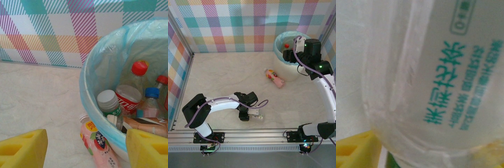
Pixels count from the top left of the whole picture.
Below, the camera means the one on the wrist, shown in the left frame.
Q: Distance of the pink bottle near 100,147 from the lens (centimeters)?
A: 38.3 cm
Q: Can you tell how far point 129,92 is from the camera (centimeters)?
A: 32.1 cm
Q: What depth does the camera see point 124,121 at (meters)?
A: 0.253 m
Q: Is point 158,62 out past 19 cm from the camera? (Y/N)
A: Y
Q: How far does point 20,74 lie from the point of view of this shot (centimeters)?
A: 69.9 cm
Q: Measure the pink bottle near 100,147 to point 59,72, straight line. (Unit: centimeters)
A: 39.5 cm
